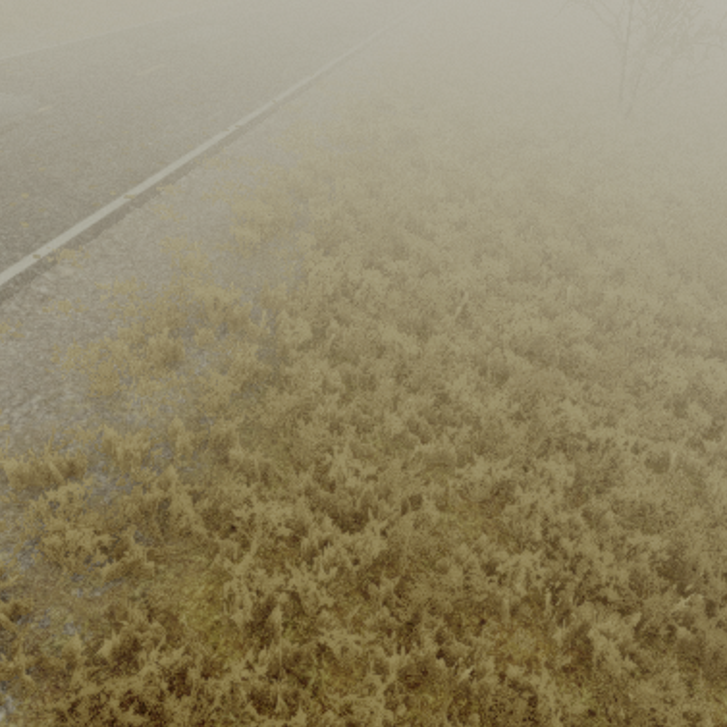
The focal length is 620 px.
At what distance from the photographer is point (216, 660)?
17.1 feet

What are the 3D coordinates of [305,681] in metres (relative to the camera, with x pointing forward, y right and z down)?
(5.15, -0.45, 2.52)

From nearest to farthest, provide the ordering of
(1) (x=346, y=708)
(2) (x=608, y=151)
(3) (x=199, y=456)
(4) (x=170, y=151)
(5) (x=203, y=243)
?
1. (1) (x=346, y=708)
2. (3) (x=199, y=456)
3. (5) (x=203, y=243)
4. (4) (x=170, y=151)
5. (2) (x=608, y=151)

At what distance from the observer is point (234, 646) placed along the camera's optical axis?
5301 mm

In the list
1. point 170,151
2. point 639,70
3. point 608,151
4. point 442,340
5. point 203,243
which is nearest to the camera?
point 442,340

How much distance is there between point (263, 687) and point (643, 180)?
1446 cm

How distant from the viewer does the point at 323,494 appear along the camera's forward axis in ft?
20.8

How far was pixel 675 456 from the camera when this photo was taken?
282 inches

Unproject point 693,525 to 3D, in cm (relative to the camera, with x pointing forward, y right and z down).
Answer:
(612, 327, 158)

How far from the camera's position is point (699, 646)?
5588mm

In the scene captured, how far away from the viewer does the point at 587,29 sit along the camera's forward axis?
34134 millimetres

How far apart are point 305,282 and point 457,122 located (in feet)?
31.4

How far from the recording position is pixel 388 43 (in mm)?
25763

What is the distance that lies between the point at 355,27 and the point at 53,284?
75.3 feet

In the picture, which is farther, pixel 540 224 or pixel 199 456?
pixel 540 224

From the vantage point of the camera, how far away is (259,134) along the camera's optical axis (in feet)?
47.7

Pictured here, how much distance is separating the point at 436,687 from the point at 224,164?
10482 mm

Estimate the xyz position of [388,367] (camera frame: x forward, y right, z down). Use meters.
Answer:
(7.96, 0.33, 0.02)

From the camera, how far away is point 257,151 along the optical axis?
1369 cm

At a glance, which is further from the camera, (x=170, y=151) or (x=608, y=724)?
(x=170, y=151)

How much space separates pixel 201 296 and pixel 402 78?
46.7 feet

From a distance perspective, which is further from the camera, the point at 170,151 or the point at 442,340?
the point at 170,151
